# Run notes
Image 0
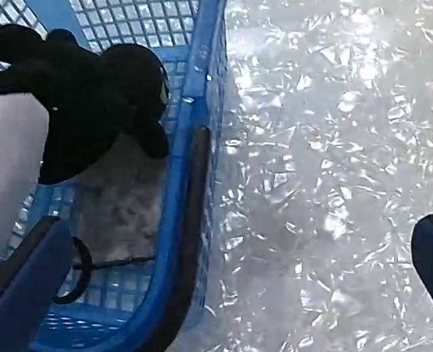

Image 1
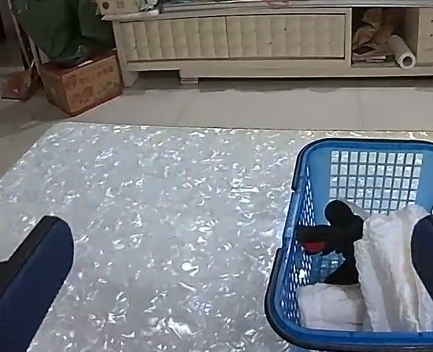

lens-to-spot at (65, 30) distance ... 167.7 cm
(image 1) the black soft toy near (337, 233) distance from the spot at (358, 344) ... 15.5 cm
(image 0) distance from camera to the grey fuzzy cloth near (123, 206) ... 29.9 cm
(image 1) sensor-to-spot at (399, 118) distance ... 154.5 cm
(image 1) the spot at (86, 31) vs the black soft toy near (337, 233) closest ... The black soft toy near (337, 233)
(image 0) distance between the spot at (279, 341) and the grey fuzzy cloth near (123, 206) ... 14.7 cm
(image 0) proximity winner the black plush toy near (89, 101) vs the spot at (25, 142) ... The spot at (25, 142)
